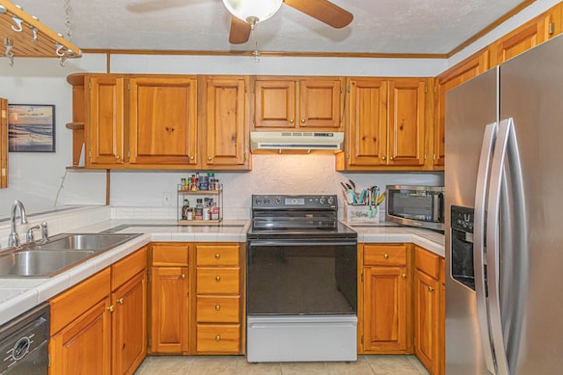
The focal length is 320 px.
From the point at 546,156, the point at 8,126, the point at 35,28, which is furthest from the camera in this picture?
the point at 8,126

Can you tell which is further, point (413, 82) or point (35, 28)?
point (413, 82)

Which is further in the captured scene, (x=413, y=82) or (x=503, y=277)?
(x=413, y=82)

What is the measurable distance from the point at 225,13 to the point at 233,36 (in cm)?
60

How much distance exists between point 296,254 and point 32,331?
1456mm

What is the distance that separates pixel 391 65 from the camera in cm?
291

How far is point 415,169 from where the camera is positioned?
104 inches

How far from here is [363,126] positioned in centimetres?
259

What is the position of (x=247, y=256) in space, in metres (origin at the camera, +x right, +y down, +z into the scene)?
(-0.23, 0.47, 2.23)

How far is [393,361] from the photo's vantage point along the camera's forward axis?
232 cm

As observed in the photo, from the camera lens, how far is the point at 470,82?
1.31 metres

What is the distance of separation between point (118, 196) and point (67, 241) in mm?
871

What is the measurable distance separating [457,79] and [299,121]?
1.15 m

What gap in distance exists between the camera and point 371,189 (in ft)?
9.22

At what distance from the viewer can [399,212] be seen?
8.76 ft

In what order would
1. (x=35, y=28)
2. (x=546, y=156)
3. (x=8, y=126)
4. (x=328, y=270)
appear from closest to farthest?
(x=546, y=156)
(x=35, y=28)
(x=328, y=270)
(x=8, y=126)

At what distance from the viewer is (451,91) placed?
1.45 m

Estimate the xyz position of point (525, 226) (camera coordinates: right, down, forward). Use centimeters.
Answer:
(76, 12, 102)

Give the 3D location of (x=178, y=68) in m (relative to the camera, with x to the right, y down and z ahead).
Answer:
(-0.91, -1.05, 2.84)

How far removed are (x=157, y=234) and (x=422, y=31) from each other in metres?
2.46

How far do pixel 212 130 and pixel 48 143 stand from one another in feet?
4.77

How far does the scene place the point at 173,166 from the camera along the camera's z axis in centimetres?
256

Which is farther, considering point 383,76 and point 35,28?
point 383,76
